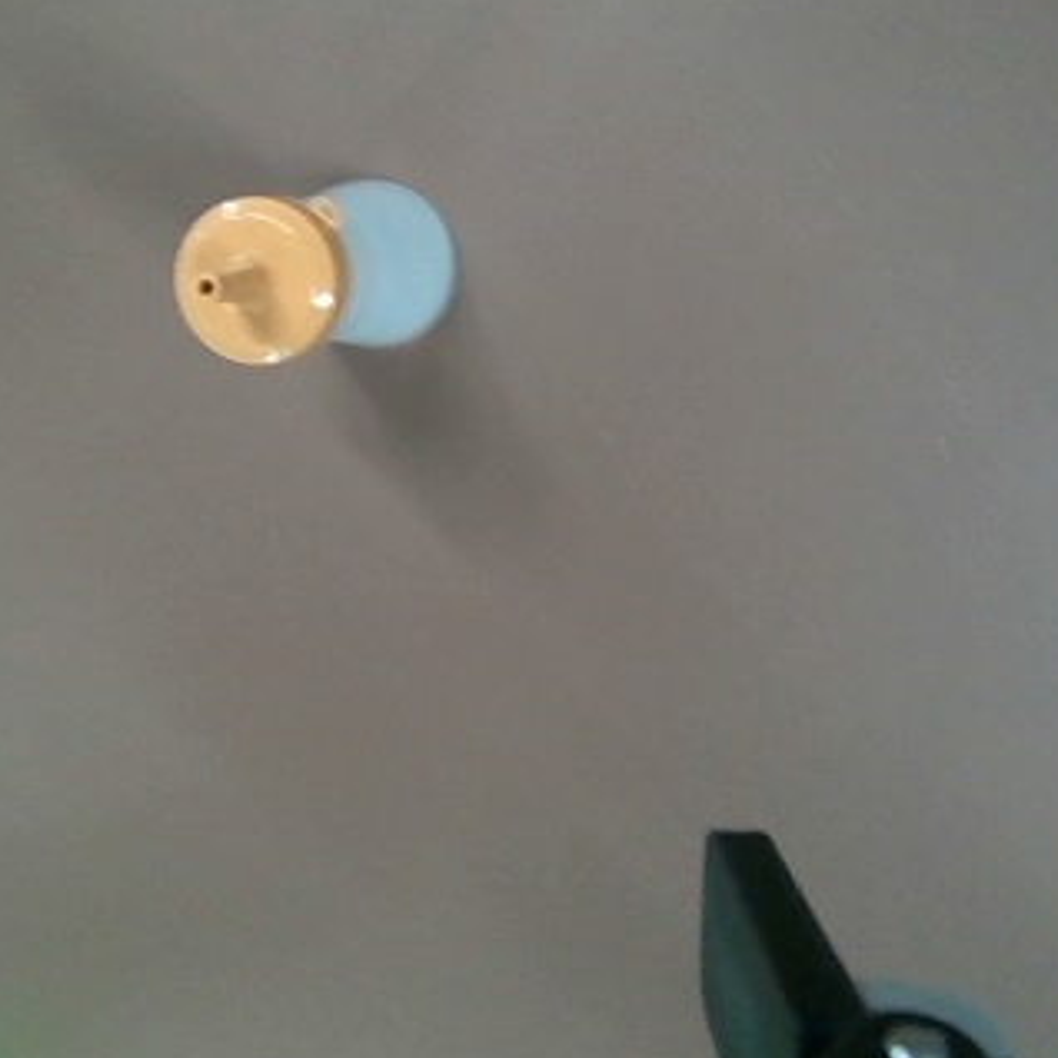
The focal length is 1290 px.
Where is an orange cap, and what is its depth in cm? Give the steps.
Location: (261, 264)
Opposite edges: (174, 281), (347, 281)
Apparent size = 347 - 174 = 173 px
Physical size ≈ 5.5 cm
Depth = focal length × physical size / apparent size = 1290 × 5.5 / 173 = 41.0 cm
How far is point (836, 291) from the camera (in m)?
0.519
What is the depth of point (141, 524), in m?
0.597
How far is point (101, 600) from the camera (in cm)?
60.6
